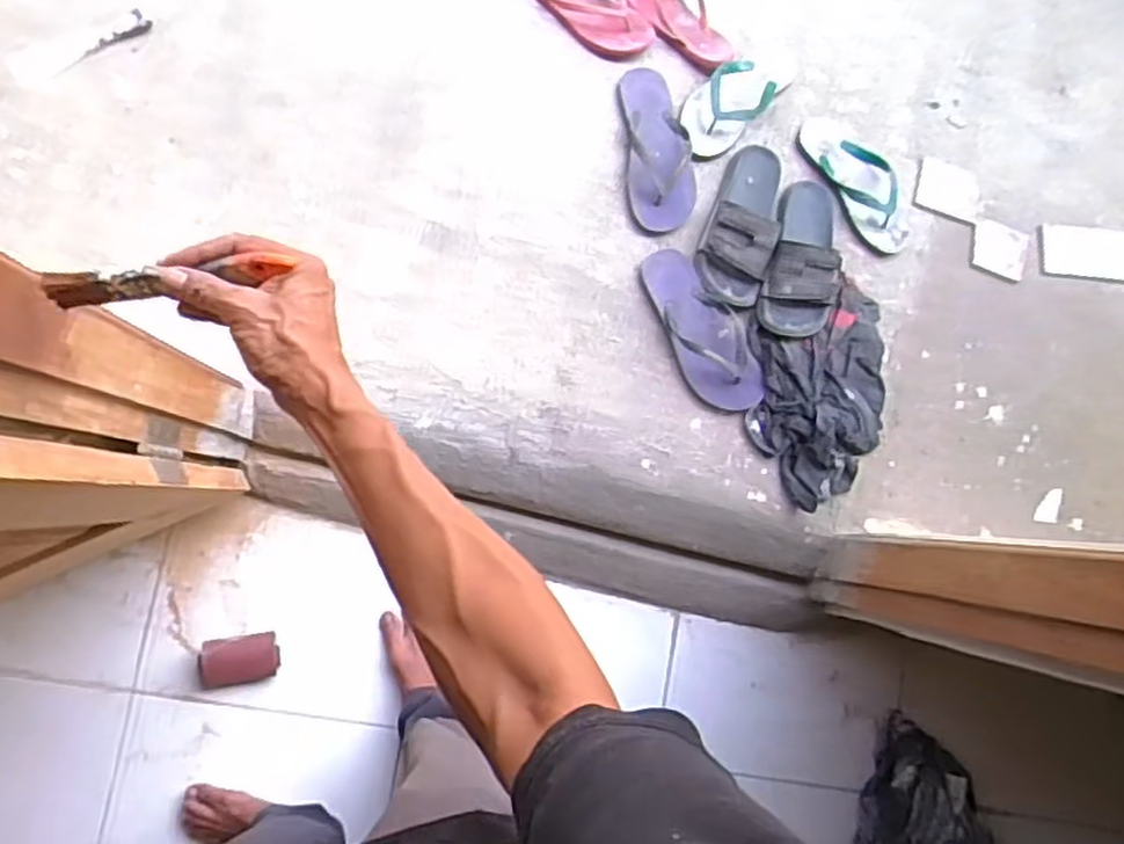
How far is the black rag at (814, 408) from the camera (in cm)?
124.6
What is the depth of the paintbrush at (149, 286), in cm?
53.3
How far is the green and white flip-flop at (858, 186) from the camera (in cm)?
133.3
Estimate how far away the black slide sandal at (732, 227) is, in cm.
127.1
